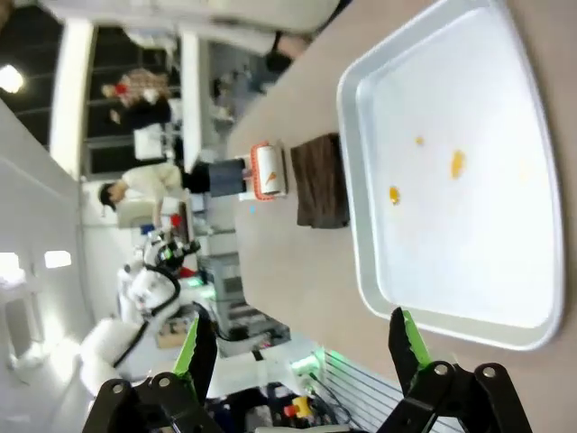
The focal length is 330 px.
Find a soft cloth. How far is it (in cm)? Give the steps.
Position in the image: (317, 161)
Opposite edges: (315, 138), (324, 227)
Size in the image = sqrt((324 - 315)^2 + (227 - 138)^2) = 89 px
Actual size: about 16.2 cm
Depth = focal length * actual size / size in the image = 330 * 16.2 / 89 = 60.1 cm
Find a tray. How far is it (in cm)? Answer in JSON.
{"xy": [442, 117], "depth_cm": 33.2}
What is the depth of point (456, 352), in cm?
34.1
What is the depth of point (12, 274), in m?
2.246
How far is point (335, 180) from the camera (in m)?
0.534
